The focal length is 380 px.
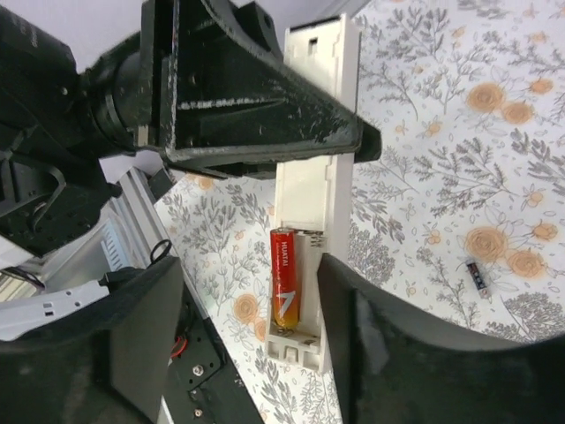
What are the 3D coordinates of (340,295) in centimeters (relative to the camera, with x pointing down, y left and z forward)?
(2.4, -1.7, 11.2)

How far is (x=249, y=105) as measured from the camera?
16.5 cm

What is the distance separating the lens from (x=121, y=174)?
2.337 feet

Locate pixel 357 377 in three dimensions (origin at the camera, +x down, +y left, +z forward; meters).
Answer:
(0.041, -0.018, 0.095)

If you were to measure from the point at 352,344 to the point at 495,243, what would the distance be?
1.295 feet

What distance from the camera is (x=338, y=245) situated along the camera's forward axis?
0.538 ft

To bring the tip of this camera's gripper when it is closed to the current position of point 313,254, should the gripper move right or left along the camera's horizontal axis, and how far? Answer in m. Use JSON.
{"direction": "right", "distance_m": 0.026}

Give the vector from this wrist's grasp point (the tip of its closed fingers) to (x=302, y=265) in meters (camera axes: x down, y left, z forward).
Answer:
(0.003, -0.021, 0.016)

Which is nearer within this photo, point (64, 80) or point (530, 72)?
point (64, 80)

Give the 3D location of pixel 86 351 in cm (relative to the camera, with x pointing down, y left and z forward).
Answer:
(2.4, 3.4, 6.2)

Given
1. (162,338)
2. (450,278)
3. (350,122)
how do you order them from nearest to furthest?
(162,338) → (350,122) → (450,278)

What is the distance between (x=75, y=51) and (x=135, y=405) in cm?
55.5

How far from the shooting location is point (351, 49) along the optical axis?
16.4 cm

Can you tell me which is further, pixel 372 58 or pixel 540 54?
pixel 372 58

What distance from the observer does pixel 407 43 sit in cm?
55.1

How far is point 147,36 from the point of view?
0.18m

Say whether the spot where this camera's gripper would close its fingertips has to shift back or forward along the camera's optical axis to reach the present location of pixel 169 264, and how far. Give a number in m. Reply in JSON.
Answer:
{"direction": "back", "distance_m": 0.021}

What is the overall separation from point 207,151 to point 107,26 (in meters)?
0.46

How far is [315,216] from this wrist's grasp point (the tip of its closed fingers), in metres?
0.03

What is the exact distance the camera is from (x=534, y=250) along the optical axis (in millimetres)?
415

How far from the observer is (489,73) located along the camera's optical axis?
492mm

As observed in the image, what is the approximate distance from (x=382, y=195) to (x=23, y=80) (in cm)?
40.7

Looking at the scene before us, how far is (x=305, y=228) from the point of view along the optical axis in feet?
0.54

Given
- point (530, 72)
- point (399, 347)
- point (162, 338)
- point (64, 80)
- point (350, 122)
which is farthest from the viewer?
point (530, 72)

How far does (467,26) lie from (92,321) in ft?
1.94

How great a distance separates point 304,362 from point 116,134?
165 mm

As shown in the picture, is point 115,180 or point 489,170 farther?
point 115,180
